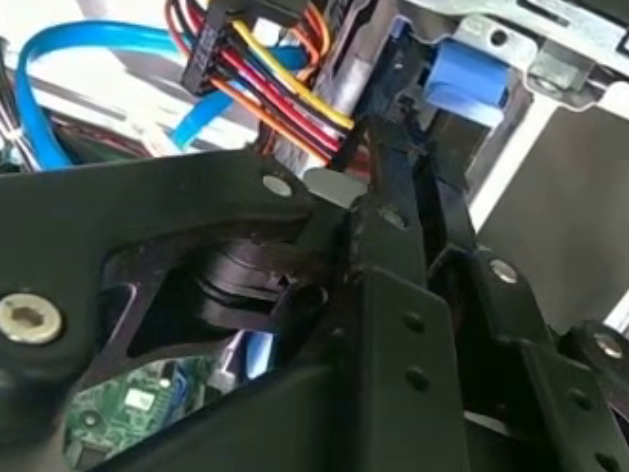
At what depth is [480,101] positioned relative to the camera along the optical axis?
154 millimetres

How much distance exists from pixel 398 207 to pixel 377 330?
43mm

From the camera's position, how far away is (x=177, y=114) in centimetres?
32.7

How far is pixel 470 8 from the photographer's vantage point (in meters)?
0.14

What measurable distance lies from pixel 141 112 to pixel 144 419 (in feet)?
0.56

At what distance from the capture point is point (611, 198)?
21.8cm

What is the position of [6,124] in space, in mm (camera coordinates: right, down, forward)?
(-100, -36, 248)

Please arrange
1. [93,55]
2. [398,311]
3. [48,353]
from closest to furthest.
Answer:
[48,353]
[398,311]
[93,55]

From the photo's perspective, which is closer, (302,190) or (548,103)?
(302,190)

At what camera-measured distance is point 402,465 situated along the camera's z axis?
2.74 inches

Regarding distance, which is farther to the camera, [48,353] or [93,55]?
[93,55]

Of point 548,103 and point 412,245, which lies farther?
point 548,103

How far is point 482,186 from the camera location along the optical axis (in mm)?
172

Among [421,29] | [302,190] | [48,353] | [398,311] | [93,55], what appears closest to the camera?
[48,353]

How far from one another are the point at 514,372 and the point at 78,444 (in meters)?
0.36

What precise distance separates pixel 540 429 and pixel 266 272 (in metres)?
0.04

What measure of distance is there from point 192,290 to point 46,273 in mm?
34

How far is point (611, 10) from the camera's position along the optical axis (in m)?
0.13

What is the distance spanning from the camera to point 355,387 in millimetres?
78

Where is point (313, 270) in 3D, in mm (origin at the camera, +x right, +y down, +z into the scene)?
(0, 5, 114)

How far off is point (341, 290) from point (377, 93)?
7.7cm

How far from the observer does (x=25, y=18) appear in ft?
1.00

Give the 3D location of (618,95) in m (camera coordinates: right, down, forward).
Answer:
(0.064, -0.030, 0.154)
